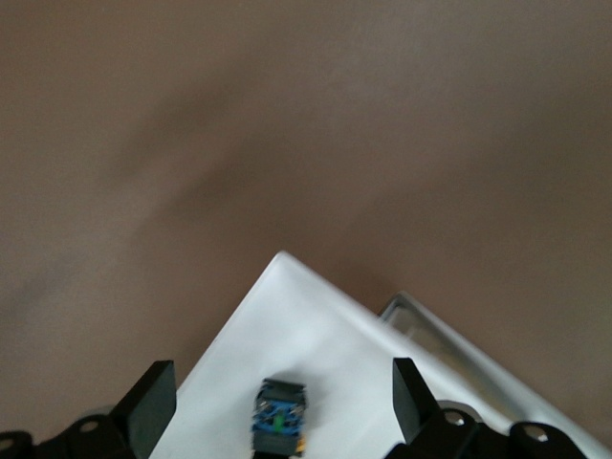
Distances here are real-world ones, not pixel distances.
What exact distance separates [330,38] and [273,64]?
0.077 meters

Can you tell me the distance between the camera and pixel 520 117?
0.470 m

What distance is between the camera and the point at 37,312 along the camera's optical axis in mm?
486

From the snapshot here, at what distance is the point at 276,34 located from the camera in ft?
1.474

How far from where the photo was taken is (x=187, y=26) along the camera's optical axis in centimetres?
44.4

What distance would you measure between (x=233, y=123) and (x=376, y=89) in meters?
0.183

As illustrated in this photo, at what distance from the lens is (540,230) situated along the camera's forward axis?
491 millimetres

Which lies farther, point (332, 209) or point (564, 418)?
point (564, 418)

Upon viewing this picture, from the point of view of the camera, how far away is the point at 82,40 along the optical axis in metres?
0.442

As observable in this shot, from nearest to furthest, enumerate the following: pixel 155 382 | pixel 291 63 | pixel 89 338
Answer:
pixel 155 382
pixel 291 63
pixel 89 338

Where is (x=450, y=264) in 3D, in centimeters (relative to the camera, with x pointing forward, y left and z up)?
(49.4, -19.1, -4.5)

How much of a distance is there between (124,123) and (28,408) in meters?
0.411

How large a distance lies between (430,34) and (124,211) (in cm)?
44.4

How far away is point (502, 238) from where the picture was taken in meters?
0.491

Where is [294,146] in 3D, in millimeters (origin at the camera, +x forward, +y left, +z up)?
(468, 18, 106)

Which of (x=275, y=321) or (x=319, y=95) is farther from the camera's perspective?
(x=319, y=95)

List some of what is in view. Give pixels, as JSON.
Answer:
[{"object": "yellow button", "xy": [301, 446]}]

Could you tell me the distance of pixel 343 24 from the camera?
450 mm
